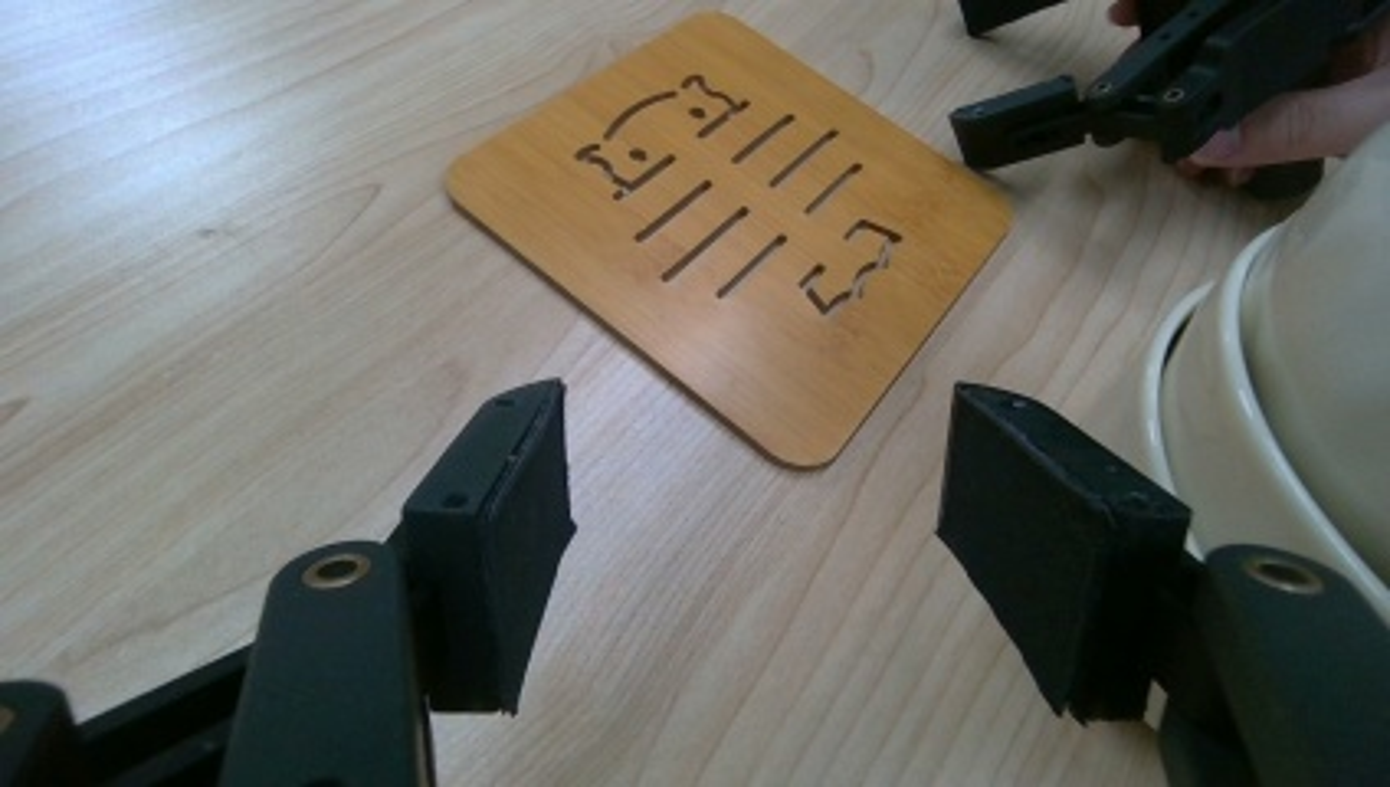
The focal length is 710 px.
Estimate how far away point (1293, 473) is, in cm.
10.4
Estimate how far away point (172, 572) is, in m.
0.15
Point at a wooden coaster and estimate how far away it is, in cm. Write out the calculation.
Position in the image: (749, 221)
Edge pixels: (575, 88), (916, 349)
Span in the image = √((916 - 575)² + (349 - 88)²) = 429 px
Real span ≈ 14.0 cm
Distance = focal length × real span / span in the image = 710 × 14.0 / 429 = 23.2 cm
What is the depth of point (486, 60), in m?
0.24
